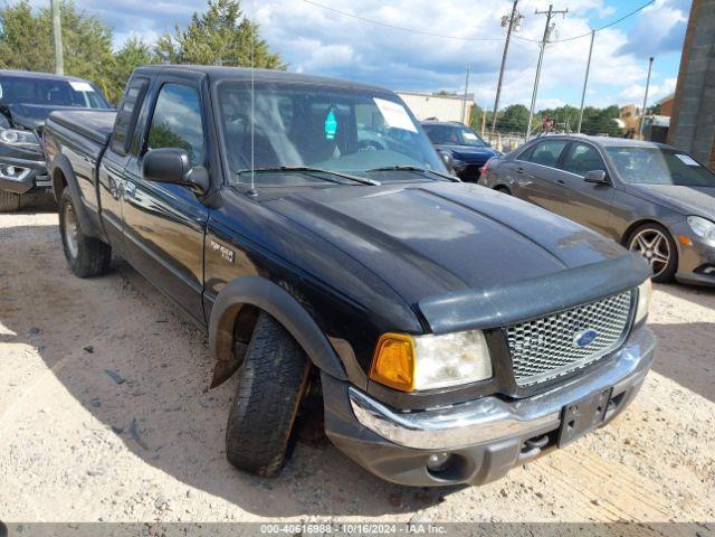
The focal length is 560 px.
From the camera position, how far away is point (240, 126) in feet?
9.73

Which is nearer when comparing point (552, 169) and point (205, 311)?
point (205, 311)

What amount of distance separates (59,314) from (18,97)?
18.1 ft

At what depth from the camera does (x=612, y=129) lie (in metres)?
44.6

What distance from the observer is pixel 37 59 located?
107 ft

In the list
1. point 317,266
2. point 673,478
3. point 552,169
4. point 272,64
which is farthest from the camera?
point 272,64

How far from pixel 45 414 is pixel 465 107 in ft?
148

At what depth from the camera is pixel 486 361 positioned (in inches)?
79.0

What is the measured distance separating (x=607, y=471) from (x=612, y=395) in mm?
648

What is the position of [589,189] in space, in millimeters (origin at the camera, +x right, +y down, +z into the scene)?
(2785, -946, 6711)

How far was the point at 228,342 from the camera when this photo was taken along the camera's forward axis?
8.95 ft

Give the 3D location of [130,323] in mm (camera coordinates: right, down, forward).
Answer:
(-1695, 412, 4164)

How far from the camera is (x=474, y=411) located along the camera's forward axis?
1.98 metres

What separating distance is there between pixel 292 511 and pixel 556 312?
1.37m

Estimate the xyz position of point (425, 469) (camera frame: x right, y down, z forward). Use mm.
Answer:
(243, 721, 2008)

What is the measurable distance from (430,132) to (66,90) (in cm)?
731

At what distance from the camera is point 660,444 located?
9.82 feet

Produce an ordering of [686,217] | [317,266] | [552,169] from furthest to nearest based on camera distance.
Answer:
[552,169] > [686,217] > [317,266]

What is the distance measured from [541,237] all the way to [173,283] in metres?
2.06

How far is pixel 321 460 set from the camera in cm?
270

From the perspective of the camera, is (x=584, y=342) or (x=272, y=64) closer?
(x=584, y=342)

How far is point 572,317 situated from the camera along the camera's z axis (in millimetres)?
2213
